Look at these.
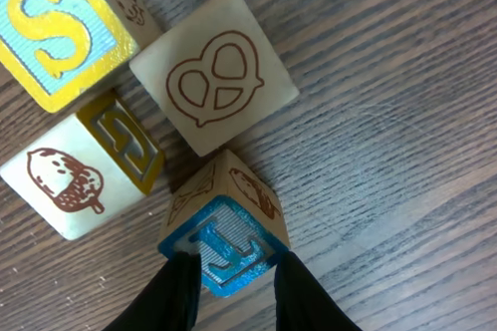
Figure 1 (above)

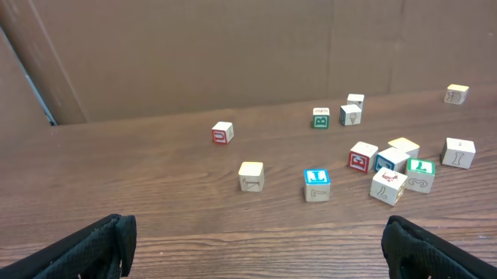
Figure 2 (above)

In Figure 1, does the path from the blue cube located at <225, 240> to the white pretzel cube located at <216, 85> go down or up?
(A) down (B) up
B
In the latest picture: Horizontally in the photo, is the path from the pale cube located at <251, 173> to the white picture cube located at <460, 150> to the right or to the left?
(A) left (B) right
B
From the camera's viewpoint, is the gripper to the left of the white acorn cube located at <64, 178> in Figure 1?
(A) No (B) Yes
A
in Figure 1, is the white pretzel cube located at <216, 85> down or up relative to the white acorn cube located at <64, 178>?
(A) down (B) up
B
